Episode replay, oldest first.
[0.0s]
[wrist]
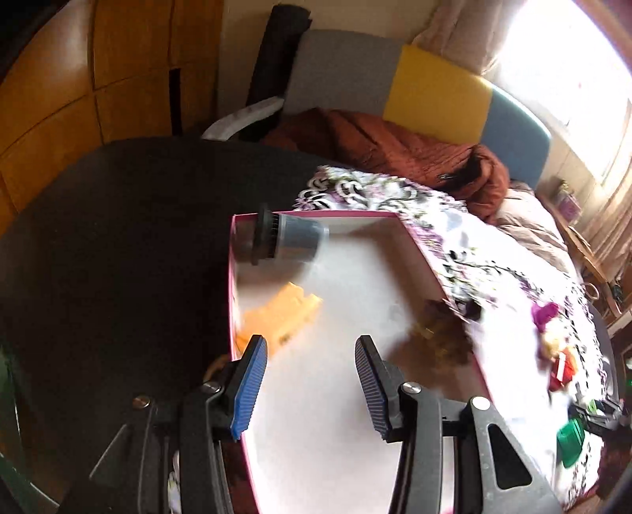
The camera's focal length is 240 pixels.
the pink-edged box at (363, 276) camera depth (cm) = 23.9
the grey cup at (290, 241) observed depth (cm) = 20.5
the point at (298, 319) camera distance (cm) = 17.6
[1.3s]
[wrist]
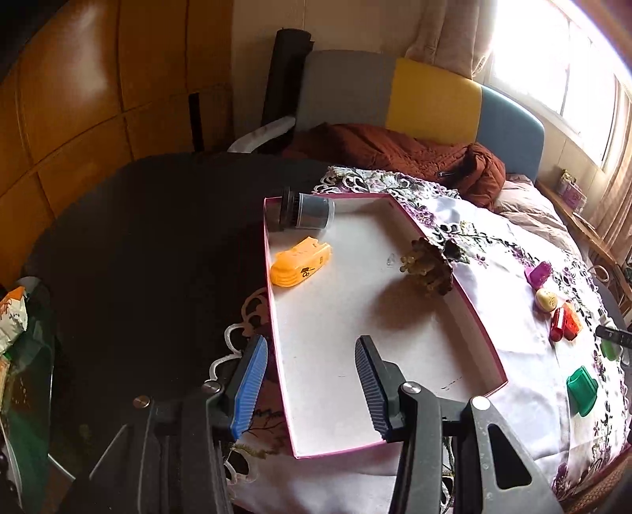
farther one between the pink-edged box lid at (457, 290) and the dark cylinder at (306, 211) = dark cylinder
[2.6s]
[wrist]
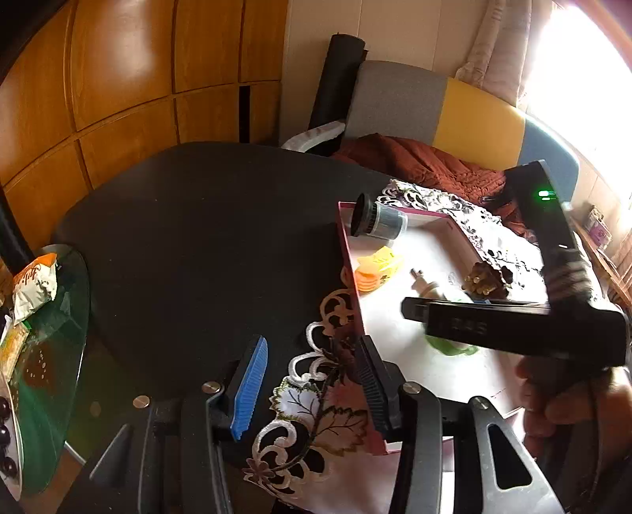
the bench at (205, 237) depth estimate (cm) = 29.9
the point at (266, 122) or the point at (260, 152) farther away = point at (266, 122)
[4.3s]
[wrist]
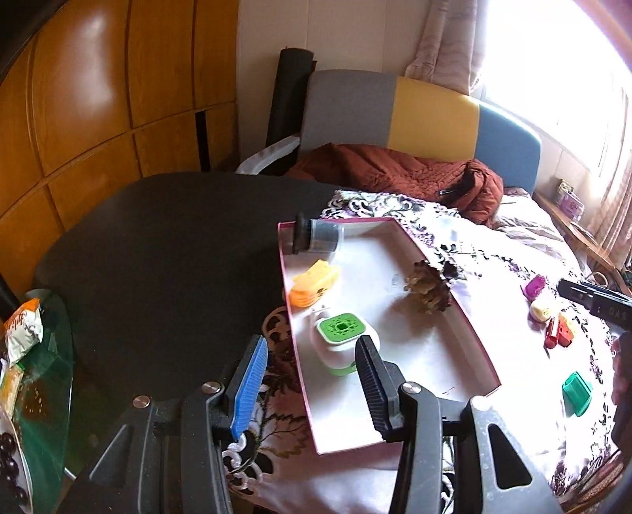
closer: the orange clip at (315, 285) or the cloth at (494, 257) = orange clip
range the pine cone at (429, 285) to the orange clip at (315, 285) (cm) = 12.4
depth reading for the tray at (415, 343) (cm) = 23.8
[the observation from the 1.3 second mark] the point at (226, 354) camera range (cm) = 19.6
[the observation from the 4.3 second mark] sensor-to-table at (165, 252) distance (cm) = 33.9
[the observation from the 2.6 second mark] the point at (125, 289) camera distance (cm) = 22.8
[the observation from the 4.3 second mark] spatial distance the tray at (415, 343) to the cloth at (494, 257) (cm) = 30.2
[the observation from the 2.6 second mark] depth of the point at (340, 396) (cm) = 17.5
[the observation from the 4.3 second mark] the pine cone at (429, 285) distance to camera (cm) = 23.9
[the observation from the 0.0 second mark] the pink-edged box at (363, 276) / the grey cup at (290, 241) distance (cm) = 8.3
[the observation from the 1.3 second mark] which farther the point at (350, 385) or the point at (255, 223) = point at (255, 223)
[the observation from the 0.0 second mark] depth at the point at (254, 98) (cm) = 82.4
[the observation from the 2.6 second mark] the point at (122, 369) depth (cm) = 16.7
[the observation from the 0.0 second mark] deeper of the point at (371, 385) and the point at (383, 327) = point at (383, 327)
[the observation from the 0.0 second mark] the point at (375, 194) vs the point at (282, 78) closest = point at (375, 194)
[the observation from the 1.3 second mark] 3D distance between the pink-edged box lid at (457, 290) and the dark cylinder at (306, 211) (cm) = 19.3
